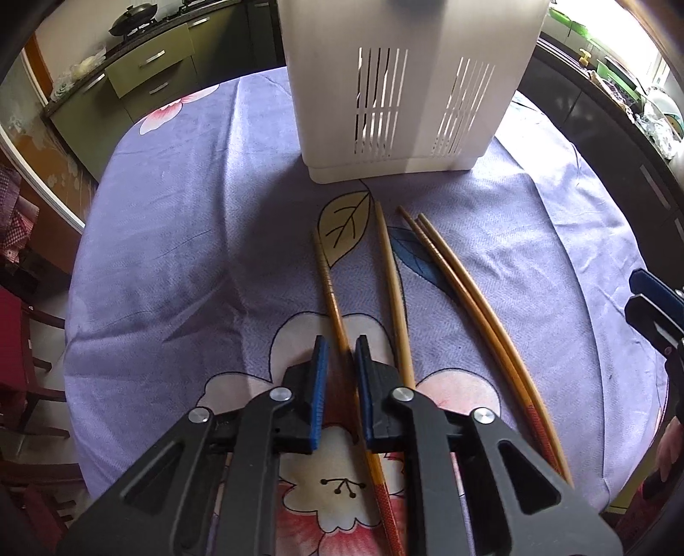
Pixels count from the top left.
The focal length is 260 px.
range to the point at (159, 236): 15.9 cm
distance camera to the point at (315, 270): 14.6 cm
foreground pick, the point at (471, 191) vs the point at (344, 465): The point at (344, 465)
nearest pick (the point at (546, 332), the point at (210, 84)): The point at (546, 332)
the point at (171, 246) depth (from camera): 15.6 cm
